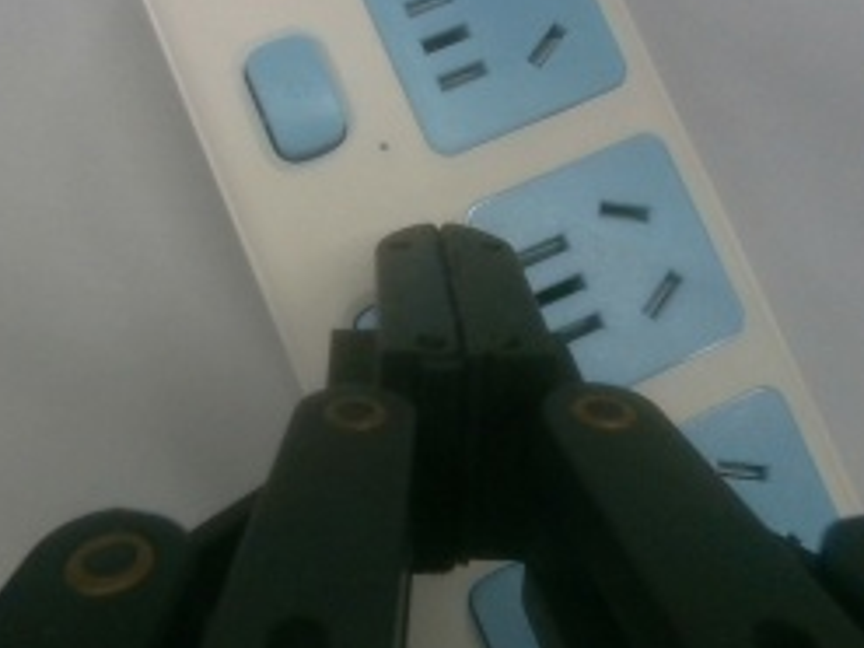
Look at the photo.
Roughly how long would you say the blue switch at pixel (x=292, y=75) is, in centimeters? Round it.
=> 2 centimeters
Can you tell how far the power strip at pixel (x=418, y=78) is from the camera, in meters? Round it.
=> 0.12 meters
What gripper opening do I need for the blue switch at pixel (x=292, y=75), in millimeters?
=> 13 millimeters
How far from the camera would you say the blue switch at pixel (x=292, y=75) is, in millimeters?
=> 114 millimeters
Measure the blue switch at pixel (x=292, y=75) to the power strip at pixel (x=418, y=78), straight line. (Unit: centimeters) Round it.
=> 2 centimeters
